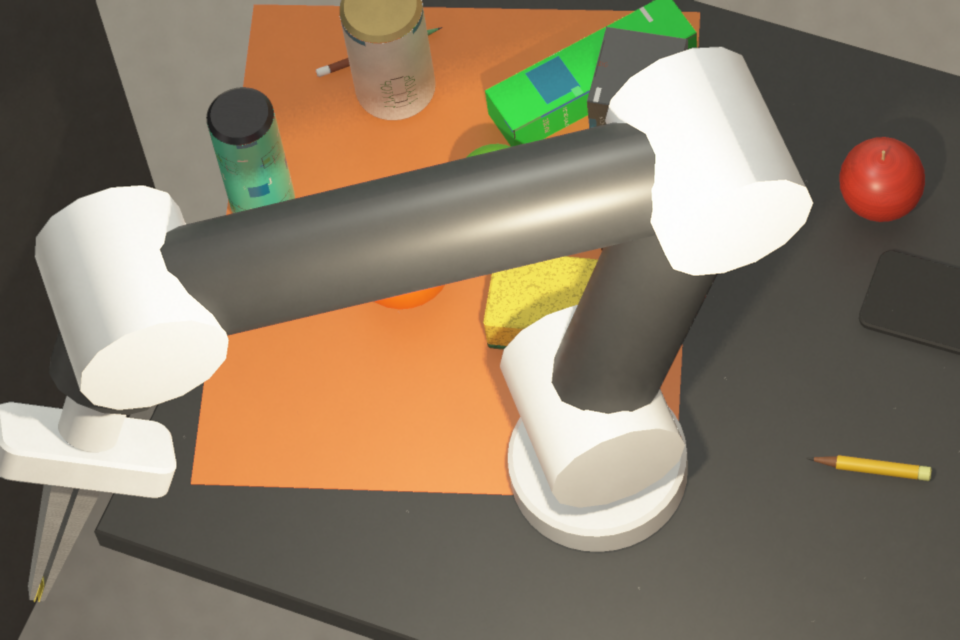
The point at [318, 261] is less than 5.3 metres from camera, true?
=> yep
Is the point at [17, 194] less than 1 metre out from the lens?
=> nope
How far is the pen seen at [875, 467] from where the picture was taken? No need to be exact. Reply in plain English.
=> The range from the camera to the pen seen at [875, 467] is 2.5 metres.
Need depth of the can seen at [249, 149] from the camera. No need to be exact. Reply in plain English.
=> The z-distance from the camera to the can seen at [249, 149] is 2.6 metres.
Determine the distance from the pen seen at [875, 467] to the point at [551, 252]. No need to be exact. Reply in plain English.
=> The actual distance between the pen seen at [875, 467] and the point at [551, 252] is close to 0.4 metres.
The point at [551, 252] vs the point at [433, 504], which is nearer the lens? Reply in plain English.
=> Between the point at [433, 504] and the point at [551, 252], the nearer to the camera turns out to be the point at [551, 252].
